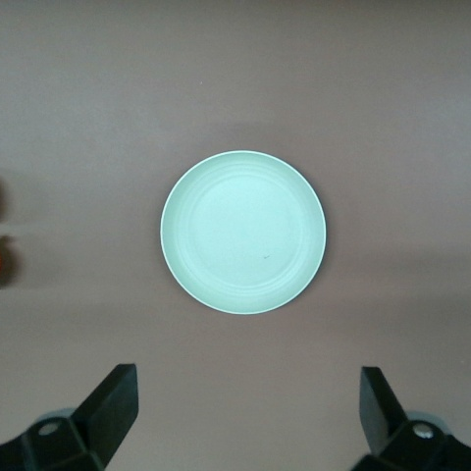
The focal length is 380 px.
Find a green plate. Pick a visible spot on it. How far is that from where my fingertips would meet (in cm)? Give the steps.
Where the fingertips would meet: at (252, 375), depth ≈ 16.4 cm
Green plate: at (245, 235), depth ≈ 53.8 cm
Ahead = object depth − fingertip depth = 53.8 − 16.4 = 37.4 cm
Right of the fingertips ≈ -3.4 cm
Down from the fingertips ≈ -6.3 cm
Distance = √(ahead² + right² + down²) = √(37.4² + (-3.4)² + (-6.3)²) = 38.1 cm
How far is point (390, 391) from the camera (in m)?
0.13
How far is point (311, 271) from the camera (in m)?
0.53
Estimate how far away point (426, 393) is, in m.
0.57
